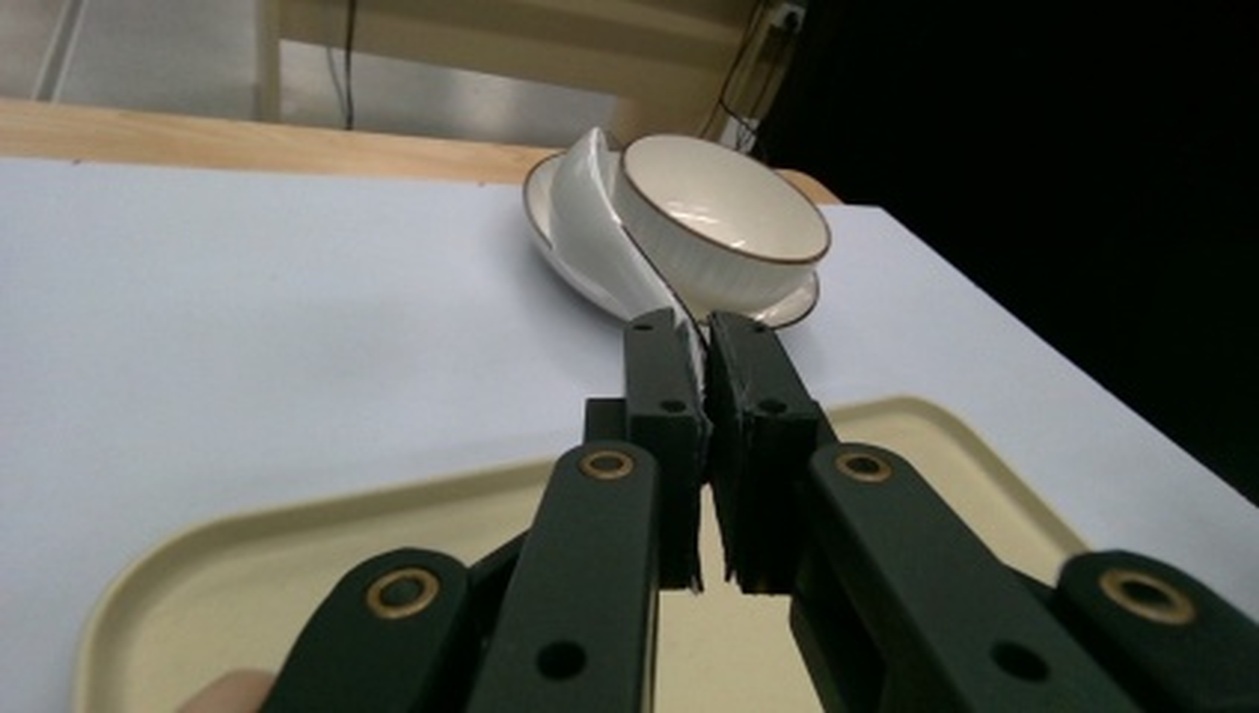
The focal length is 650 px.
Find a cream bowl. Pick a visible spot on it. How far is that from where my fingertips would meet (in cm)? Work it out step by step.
Where the fingertips would meet: at (684, 399), depth ~ 11.4 cm
Cream bowl: at (746, 209), depth ~ 37.2 cm
Forward = object depth - fingertip depth = 37.2 - 11.4 = 25.8 cm
Right of the fingertips ~ 5.8 cm
Down from the fingertips ~ -9.2 cm
Straight-line distance = sqrt(forward**2 + right**2 + down**2) = sqrt(25.8**2 + 5.8**2 + (-9.2)**2) = 28.0 cm
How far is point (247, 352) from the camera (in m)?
0.25
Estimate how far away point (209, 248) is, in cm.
28.8
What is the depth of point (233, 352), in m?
0.25
